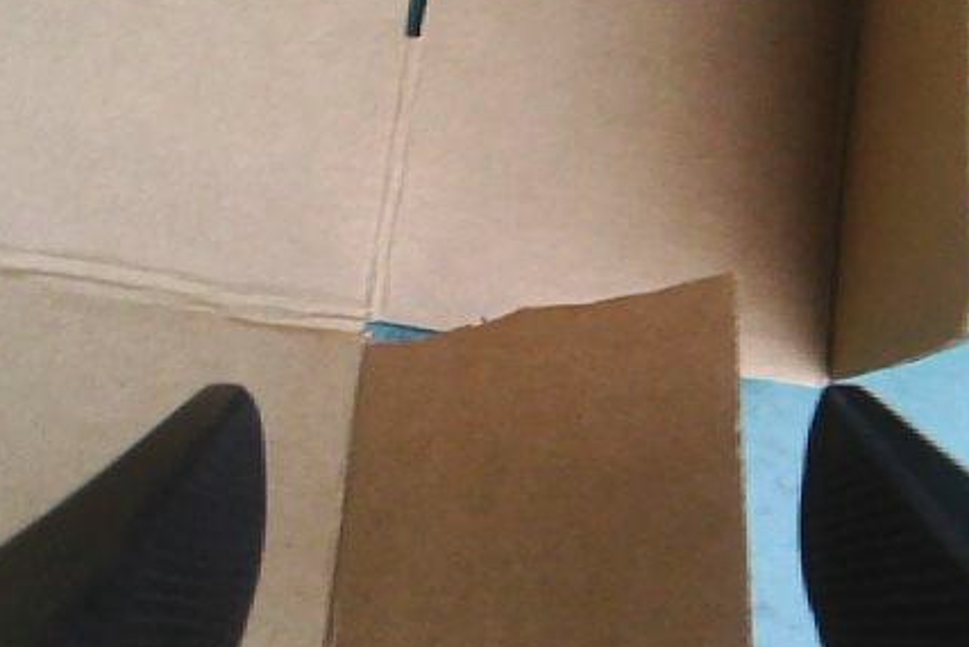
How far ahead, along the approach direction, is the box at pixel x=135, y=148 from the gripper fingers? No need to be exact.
11 cm
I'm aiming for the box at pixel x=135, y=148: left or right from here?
left
